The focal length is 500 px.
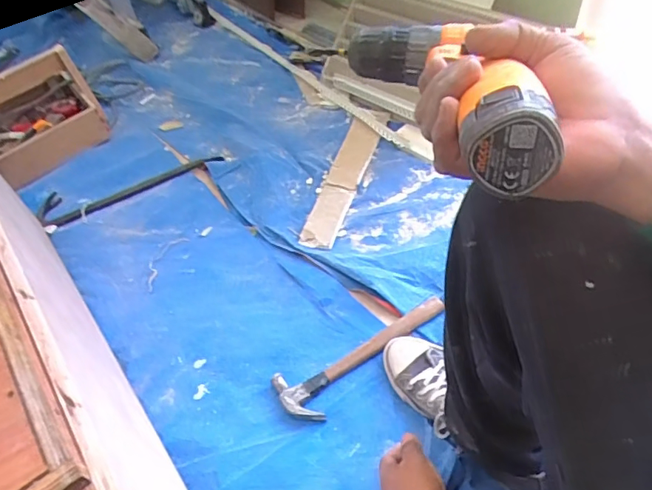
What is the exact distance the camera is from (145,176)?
47.08 inches

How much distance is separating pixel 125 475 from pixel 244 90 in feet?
3.563

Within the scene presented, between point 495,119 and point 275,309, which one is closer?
point 495,119

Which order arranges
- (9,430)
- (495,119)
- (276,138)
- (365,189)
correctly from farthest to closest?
(276,138) > (365,189) > (9,430) > (495,119)

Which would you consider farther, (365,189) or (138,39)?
(138,39)

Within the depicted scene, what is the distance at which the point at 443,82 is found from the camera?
1.029 ft

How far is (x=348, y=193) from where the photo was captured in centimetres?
107.6

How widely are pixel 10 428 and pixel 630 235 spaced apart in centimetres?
53.4

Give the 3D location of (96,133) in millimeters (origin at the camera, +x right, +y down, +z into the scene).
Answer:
(-567, -275, 1247)

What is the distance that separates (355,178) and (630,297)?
0.829m

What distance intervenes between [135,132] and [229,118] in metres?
0.260

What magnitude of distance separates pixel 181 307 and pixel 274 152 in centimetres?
40.9

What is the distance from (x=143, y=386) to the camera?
0.856m

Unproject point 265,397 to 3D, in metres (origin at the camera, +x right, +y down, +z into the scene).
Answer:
(-0.097, 0.245, 0.813)

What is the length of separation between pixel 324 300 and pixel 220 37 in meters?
1.026

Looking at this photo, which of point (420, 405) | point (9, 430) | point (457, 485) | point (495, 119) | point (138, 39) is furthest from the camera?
point (138, 39)

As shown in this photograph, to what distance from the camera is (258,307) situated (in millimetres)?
927

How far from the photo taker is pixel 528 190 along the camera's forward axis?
0.266 meters

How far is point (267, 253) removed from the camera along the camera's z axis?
1001 mm

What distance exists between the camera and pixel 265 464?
2.435ft

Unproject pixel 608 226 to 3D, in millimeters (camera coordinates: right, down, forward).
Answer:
(176, -12, 314)

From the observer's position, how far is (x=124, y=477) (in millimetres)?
473

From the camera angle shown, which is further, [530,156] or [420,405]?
[420,405]
